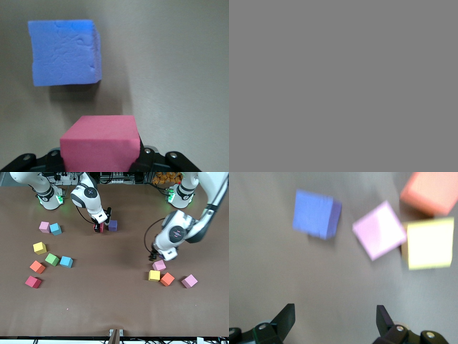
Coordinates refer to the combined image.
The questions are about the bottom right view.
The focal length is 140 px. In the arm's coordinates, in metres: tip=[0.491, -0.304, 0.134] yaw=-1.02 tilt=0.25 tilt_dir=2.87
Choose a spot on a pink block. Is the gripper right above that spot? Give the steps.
Pink block: pixel (379, 229)
Where the gripper would land: (351, 272)
Offset right in the image: about 0.049 m
Offset up in the image: about 0.092 m
Image right, in the arm's axes = (cos(yaw), sin(yaw)) = (cos(-1.02), sin(-1.02)) = (0.523, -0.852)
Image up, in the arm's axes = (-sin(yaw), cos(yaw)) = (0.852, 0.523)
Move = offset right * image right + offset up * image up = 0.049 * (0.523, -0.852) + 0.092 * (0.852, 0.523) = (0.104, 0.006) m
Target = tip + move = (0.491, -0.304) + (0.104, 0.006) = (0.595, -0.298) m
Length of the move = sqrt(0.104^2 + 0.006^2) = 0.104 m
Lined up (within 0.02 m)? 0.104 >= 0.02, so no
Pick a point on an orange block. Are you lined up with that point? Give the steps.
Orange block: pixel (430, 191)
Where the gripper would land: (351, 272)
Offset right in the image: about 0.114 m
Offset up in the image: about 0.140 m
Image right, in the arm's axes = (cos(yaw), sin(yaw)) = (cos(-1.02), sin(-1.02)) = (0.523, -0.852)
Image up, in the arm's axes = (-sin(yaw), cos(yaw)) = (0.852, 0.523)
Move = offset right * image right + offset up * image up = 0.114 * (0.523, -0.852) + 0.140 * (0.852, 0.523) = (0.179, -0.024) m
Target = tip + move = (0.491, -0.304) + (0.179, -0.024) = (0.670, -0.328) m
Length of the move = sqrt(0.179^2 + (-0.024)^2) = 0.181 m
Lined up (within 0.02 m)? 0.181 >= 0.02, so no
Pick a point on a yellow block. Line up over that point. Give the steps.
Yellow block: pixel (429, 243)
Where the gripper would land: (351, 272)
Offset right in the image: about 0.122 m
Offset up in the image: about 0.072 m
Image right, in the arm's axes = (cos(yaw), sin(yaw)) = (cos(-1.02), sin(-1.02)) = (0.523, -0.852)
Image up, in the arm's axes = (-sin(yaw), cos(yaw)) = (0.852, 0.523)
Move = offset right * image right + offset up * image up = 0.122 * (0.523, -0.852) + 0.072 * (0.852, 0.523) = (0.125, -0.066) m
Target = tip + move = (0.491, -0.304) + (0.125, -0.066) = (0.616, -0.370) m
Length of the move = sqrt(0.125^2 + (-0.066)^2) = 0.141 m
Lined up to begin with (within 0.02 m)? 0.141 >= 0.02, so no
